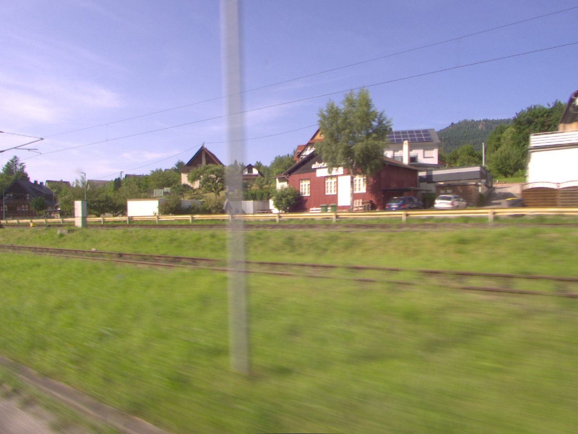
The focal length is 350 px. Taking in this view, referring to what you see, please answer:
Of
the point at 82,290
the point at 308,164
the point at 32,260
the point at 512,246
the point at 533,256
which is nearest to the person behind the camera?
the point at 82,290

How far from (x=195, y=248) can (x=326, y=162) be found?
20627 mm

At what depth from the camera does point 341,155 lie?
102ft

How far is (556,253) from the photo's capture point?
8.10m

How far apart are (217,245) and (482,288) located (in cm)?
1046

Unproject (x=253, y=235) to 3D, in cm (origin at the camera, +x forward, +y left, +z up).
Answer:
(1399, 138, -72)

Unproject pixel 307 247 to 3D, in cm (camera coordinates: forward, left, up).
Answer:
(1214, -64, -102)

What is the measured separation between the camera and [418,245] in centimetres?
1035

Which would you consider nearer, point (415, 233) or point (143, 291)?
point (143, 291)

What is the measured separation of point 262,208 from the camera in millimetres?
52949

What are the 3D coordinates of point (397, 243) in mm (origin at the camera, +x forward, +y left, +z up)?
(10856, -3351, -783)

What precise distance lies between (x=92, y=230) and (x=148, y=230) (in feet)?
14.8

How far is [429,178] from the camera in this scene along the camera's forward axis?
4213cm

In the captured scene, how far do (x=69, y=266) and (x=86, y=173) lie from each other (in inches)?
1790

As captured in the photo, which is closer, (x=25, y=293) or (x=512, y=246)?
(x=25, y=293)

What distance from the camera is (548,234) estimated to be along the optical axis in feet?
29.4

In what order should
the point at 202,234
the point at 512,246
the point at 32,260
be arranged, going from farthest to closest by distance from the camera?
the point at 202,234, the point at 32,260, the point at 512,246

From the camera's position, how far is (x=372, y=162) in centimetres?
3058

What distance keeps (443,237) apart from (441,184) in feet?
111

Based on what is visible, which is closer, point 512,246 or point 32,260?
point 512,246

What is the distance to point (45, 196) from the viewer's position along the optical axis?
78370mm

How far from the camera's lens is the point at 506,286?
5.96 metres

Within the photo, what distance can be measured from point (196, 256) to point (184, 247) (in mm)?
2264
